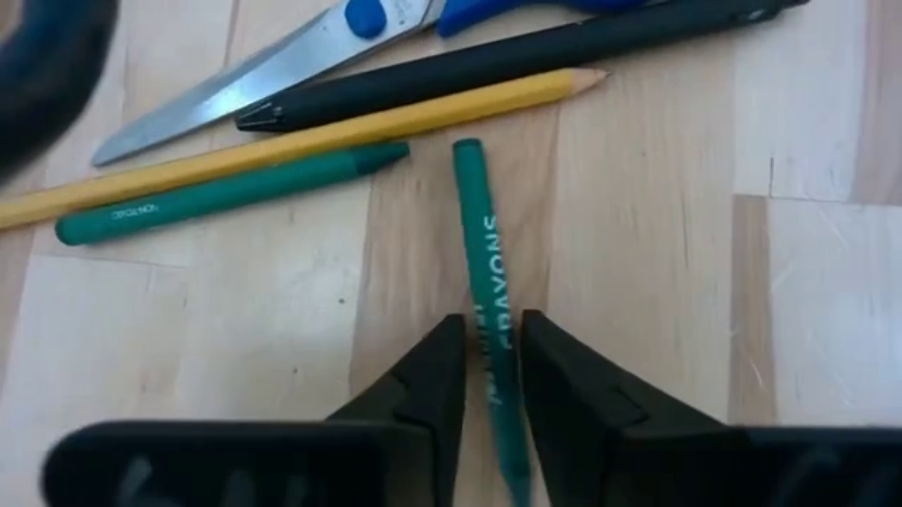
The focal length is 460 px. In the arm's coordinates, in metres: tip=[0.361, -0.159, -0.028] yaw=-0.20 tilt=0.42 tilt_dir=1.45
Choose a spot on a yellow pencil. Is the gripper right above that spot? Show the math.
Yellow pencil: at (351, 127)
Going straight down, the gripper lands at: (496, 337)
Error right in the picture ≈ -0.031 m
Error up in the picture ≈ 0.045 m
Picture right, in the arm's axes = (cos(yaw), sin(yaw)) = (cos(-0.20), sin(-0.20)) = (0.980, -0.199)
Picture up, in the arm's axes = (-sin(yaw), cos(yaw)) = (0.199, 0.980)
Move = error right · picture right + error up · picture up = -0.031 · (0.980, -0.199) + 0.045 · (0.199, 0.980) = (-0.021, 0.050) m
Target = tip + move = (0.361, -0.159) + (-0.021, 0.050) = (0.340, -0.109) m
Distance to move = √((-0.021)² + 0.050²) = 0.054 m
Lined up (within 0.02 m)? 0.054 ≥ 0.02, so no
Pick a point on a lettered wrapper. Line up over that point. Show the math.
Lettered wrapper: at (489, 304)
Going straight down, the gripper lands at: (496, 337)
Error right in the picture ≈ -0.003 m
Error up in the picture ≈ 0.009 m
Picture right, in the arm's axes = (cos(yaw), sin(yaw)) = (cos(-0.20), sin(-0.20)) = (0.980, -0.199)
Picture up, in the arm's axes = (-sin(yaw), cos(yaw)) = (0.199, 0.980)
Move = error right · picture right + error up · picture up = -0.003 · (0.980, -0.199) + 0.009 · (0.199, 0.980) = (-0.001, 0.009) m
Target = tip + move = (0.361, -0.159) + (-0.001, 0.009) = (0.360, -0.150) m
Distance to move = √((-0.001)² + 0.009²) = 0.009 m
Already lined up (within 0.02 m)? 0.009 < 0.02, so yes
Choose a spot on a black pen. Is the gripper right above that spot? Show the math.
Black pen: at (508, 57)
Going straight down, the gripper lands at: (496, 337)
Error right in the picture ≈ 0.002 m
Error up in the picture ≈ 0.060 m
Picture right, in the arm's axes = (cos(yaw), sin(yaw)) = (cos(-0.20), sin(-0.20)) = (0.980, -0.199)
Picture up, in the arm's axes = (-sin(yaw), cos(yaw)) = (0.199, 0.980)
Move = error right · picture right + error up · picture up = 0.002 · (0.980, -0.199) + 0.060 · (0.199, 0.980) = (0.014, 0.058) m
Target = tip + move = (0.361, -0.159) + (0.014, 0.058) = (0.375, -0.101) m
Distance to move = √(0.014² + 0.058²) = 0.060 m
Lined up (within 0.02 m)? 0.060 ≥ 0.02, so no
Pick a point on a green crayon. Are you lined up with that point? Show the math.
Green crayon: at (478, 254)
Going straight down, the gripper lands at: (496, 337)
Error right in the picture ≈ -0.005 m
Error up in the picture ≈ 0.018 m
Picture right, in the arm's axes = (cos(yaw), sin(yaw)) = (cos(-0.20), sin(-0.20)) = (0.980, -0.199)
Picture up, in the arm's axes = (-sin(yaw), cos(yaw)) = (0.199, 0.980)
Move = error right · picture right + error up · picture up = -0.005 · (0.980, -0.199) + 0.018 · (0.199, 0.980) = (-0.001, 0.019) m
Target = tip + move = (0.361, -0.159) + (-0.001, 0.019) = (0.360, -0.140) m
Distance to move = √((-0.001)² + 0.019²) = 0.019 m
Lined up (within 0.02 m)? 0.019 < 0.02, so yes
